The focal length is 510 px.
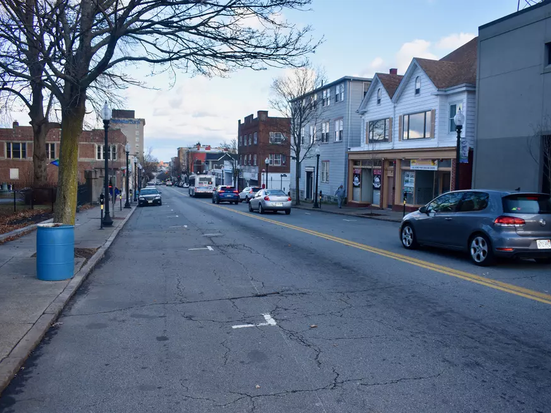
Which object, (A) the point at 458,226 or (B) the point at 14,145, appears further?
(B) the point at 14,145

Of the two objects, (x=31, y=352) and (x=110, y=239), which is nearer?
(x=31, y=352)

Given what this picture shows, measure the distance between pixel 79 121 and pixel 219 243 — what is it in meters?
5.47

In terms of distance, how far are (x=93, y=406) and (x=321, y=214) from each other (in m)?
28.3

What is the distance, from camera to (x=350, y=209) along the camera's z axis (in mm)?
35163

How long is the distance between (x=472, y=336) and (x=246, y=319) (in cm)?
294

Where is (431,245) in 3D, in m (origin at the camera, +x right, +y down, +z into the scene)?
(3.92, 0.99, 12.86)

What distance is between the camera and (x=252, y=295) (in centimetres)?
861

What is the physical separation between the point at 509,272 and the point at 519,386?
20.0ft

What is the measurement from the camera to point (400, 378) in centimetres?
491

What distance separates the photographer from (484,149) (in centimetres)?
2308

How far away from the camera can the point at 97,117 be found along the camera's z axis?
63.5 feet

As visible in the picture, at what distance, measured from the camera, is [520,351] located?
5.56m

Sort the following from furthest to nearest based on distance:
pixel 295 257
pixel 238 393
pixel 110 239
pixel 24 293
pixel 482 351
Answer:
pixel 110 239, pixel 295 257, pixel 24 293, pixel 482 351, pixel 238 393

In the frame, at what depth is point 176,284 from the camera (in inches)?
377

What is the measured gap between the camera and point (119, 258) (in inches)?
517

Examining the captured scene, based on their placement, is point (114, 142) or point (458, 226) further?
point (114, 142)

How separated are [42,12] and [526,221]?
1113 cm

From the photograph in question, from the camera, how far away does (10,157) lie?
197 ft

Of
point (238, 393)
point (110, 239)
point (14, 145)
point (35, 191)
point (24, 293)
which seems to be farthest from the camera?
point (14, 145)

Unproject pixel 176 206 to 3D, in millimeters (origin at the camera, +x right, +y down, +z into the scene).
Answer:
(-7615, -1, 39737)

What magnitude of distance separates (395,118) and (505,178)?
38.7ft

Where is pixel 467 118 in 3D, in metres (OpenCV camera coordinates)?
(10.16, -4.64, 26.94)
